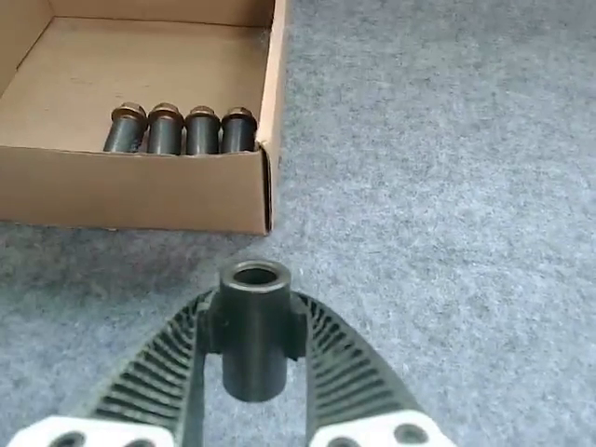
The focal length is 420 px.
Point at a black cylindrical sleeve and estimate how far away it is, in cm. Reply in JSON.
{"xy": [252, 340], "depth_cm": 11.1}
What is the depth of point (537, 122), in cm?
26.2
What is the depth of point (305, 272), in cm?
20.2
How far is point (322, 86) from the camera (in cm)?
27.9
